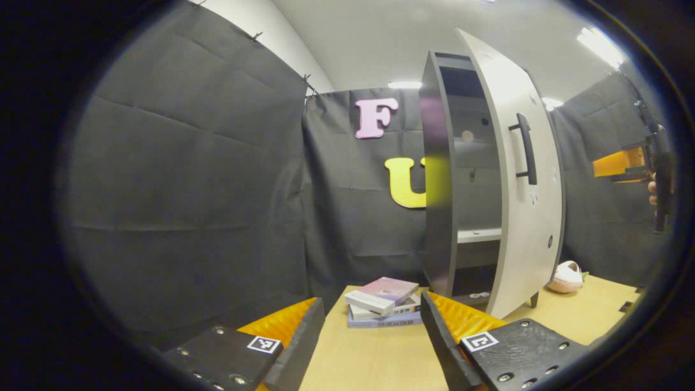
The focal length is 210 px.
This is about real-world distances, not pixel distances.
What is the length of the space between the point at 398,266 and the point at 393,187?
46.9 centimetres

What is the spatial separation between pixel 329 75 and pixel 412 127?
7.449 feet

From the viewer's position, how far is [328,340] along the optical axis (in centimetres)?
43.5

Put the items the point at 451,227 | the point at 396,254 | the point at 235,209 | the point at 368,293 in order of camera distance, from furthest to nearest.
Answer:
the point at 396,254
the point at 235,209
the point at 368,293
the point at 451,227

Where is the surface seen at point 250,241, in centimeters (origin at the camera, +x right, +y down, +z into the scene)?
(-39.7, 21.1, 74.3)

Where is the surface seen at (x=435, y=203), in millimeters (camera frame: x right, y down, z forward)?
(272, 28, 586)

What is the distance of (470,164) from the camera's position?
2.201 feet

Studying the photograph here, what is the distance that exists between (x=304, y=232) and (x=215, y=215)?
0.530 metres

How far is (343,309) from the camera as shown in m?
0.631

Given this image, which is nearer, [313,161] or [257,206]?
[257,206]

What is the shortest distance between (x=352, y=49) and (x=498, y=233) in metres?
2.719

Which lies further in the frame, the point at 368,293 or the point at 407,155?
the point at 407,155

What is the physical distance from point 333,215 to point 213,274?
0.677 metres

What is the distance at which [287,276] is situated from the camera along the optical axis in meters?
0.887

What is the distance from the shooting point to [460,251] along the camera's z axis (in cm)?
64.0

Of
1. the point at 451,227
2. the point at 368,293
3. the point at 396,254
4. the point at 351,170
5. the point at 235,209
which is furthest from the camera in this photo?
the point at 351,170

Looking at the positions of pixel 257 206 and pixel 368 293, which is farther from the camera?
pixel 257 206

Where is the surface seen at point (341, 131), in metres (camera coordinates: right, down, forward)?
(-0.042, -0.439, 1.184)

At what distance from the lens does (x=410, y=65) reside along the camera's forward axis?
219.8 cm

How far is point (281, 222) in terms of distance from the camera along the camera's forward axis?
0.926m

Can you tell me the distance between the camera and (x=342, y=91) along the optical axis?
4.170 ft

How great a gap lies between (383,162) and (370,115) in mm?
382

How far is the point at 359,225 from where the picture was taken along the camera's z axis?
40.58 inches
